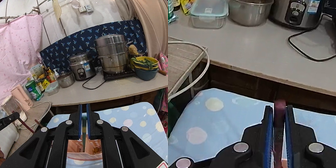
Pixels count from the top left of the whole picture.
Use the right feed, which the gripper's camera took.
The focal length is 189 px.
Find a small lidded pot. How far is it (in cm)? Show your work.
Pixel: (249, 7)
Edges: (228, 5), (271, 5)
Apparent size = 271 - 228 = 43 px
Actual size ~ 17.6 cm
Distance = focal length * actual size / apparent size = 189 * 17.6 / 43 = 77.4 cm
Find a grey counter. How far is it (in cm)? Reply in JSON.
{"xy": [265, 53], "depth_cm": 63.4}
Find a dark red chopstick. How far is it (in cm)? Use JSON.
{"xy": [279, 108], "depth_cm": 11.6}
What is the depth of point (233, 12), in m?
0.73
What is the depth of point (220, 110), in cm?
45.3
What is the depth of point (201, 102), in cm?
45.9
